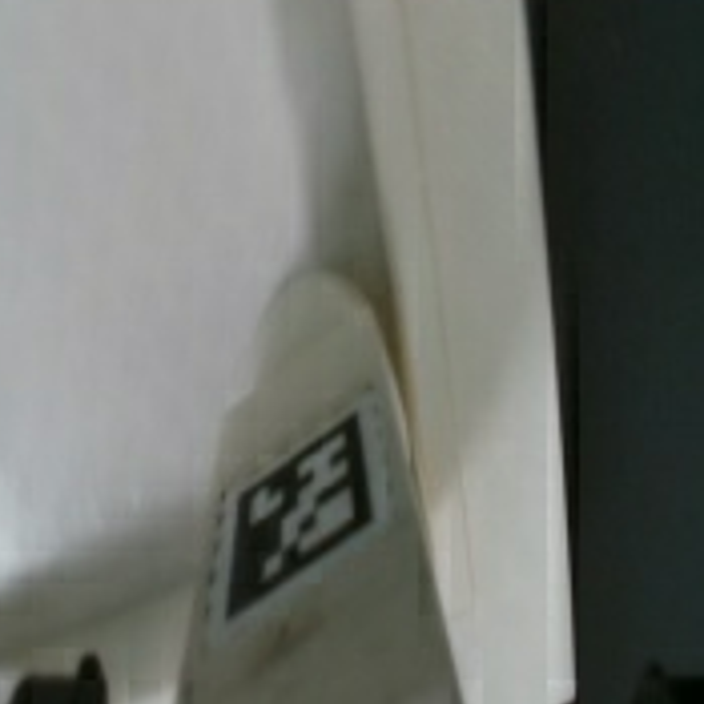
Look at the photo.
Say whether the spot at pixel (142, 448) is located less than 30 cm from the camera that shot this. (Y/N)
Y
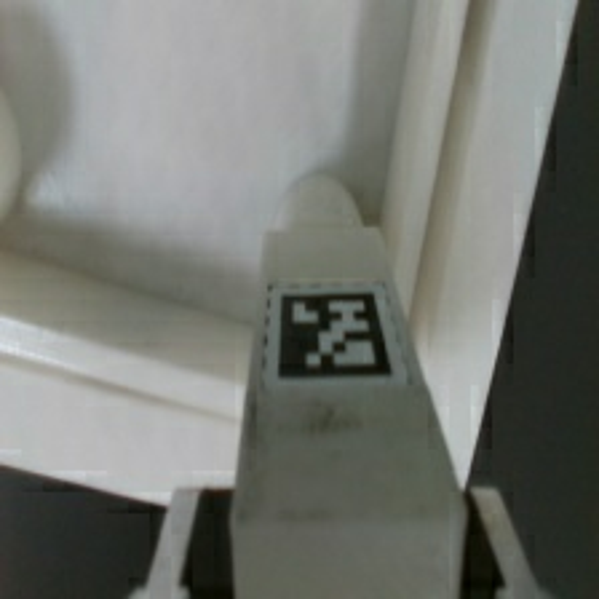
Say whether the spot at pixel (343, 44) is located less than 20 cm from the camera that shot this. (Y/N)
Y
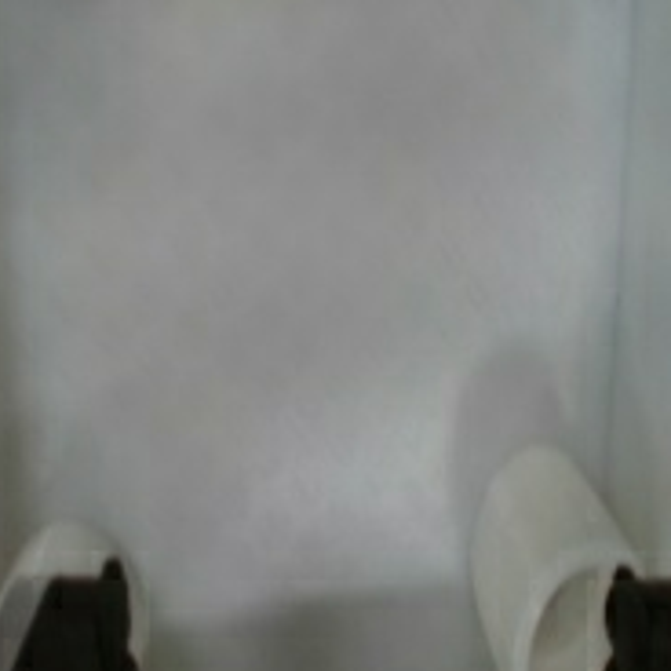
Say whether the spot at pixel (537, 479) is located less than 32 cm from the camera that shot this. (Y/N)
Y
